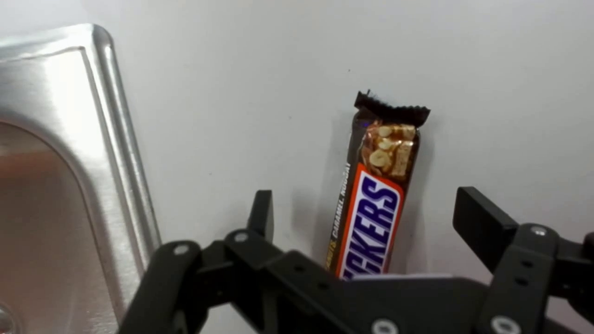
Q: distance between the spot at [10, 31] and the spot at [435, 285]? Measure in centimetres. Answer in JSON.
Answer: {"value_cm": 21.2}
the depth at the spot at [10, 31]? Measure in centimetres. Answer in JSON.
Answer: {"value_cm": 16.3}
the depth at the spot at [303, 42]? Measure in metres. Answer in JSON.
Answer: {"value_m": 0.163}
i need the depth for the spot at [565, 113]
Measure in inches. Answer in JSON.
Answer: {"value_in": 6.7}
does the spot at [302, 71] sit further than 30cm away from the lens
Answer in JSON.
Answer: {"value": false}
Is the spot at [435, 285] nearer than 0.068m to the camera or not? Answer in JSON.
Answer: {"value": false}
